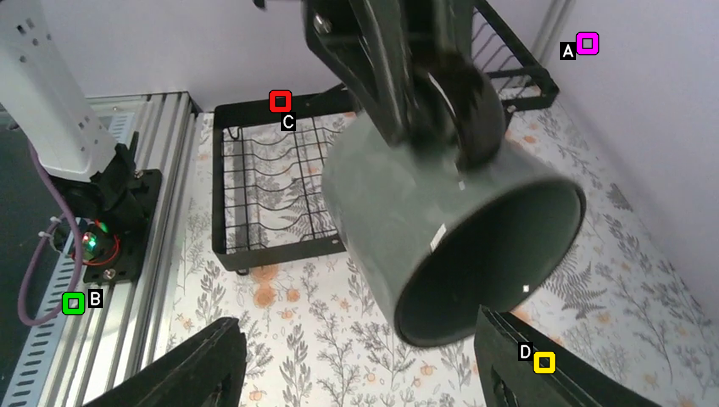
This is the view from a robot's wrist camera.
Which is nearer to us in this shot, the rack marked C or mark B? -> Mark B
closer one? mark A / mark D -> Mark D
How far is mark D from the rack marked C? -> About 62.9 centimetres
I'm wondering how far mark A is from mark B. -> About 90.4 centimetres
